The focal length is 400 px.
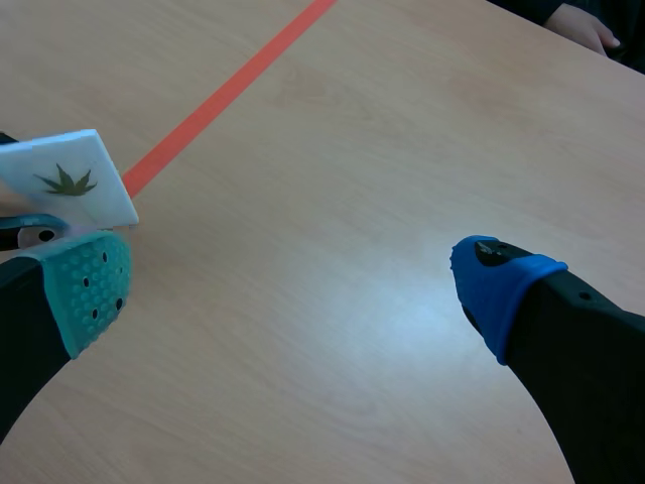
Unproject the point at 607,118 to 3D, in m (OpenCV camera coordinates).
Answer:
(0.322, -0.140, 0.449)

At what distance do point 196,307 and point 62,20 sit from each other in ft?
1.126

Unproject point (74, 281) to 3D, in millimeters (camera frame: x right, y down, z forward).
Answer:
(-58, 10, 90)

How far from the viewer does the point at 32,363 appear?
0.081m

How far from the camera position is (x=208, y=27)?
0.426 m

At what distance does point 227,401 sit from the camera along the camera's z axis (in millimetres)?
262

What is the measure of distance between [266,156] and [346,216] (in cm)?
9.2

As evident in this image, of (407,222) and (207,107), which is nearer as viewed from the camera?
(407,222)

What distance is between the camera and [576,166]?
408mm

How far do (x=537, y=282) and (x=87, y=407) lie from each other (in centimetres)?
27.6

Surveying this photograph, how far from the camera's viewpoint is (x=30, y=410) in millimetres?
243

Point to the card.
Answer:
(65, 179)

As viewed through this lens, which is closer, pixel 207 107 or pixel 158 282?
pixel 158 282

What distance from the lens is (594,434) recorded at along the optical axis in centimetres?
6.7

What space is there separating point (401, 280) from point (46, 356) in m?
0.265

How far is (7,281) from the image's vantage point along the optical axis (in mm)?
75

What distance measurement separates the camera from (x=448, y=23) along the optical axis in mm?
490

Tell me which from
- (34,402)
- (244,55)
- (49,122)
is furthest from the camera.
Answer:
(244,55)
